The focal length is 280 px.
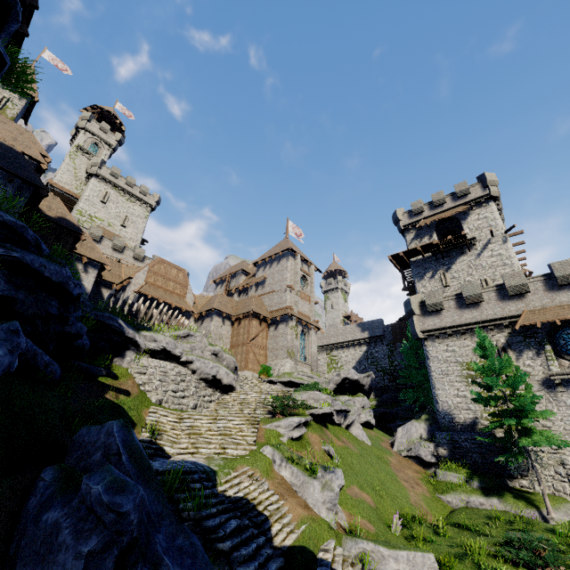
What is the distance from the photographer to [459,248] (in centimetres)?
3231

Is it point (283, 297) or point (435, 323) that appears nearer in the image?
point (435, 323)

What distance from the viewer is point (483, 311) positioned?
2350 cm

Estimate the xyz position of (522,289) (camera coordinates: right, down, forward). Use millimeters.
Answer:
(18400, 311, 22094)

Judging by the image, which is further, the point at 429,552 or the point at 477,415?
the point at 477,415

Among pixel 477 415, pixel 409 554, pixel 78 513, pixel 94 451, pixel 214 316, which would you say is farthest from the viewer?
pixel 214 316

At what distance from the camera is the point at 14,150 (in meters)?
17.2

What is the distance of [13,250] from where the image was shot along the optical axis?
798 cm

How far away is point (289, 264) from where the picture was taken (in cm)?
3641

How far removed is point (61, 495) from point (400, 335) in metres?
40.6

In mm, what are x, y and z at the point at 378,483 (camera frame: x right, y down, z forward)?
(5337, 11255, 16188)

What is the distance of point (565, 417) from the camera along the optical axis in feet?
61.3

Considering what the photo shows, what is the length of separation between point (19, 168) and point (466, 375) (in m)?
33.4

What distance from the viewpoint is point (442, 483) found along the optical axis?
61.5 feet

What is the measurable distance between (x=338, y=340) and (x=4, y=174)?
136 ft

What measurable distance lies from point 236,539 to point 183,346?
13163mm

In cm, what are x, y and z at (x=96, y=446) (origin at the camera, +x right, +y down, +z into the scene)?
(-493, 423, 745)

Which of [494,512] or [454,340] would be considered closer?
[494,512]

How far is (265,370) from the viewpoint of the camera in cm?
2906

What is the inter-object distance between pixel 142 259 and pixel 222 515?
135 feet

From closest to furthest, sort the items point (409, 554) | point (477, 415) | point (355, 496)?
point (409, 554)
point (355, 496)
point (477, 415)

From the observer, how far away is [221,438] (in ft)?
44.3

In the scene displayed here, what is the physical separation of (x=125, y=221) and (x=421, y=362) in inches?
1988
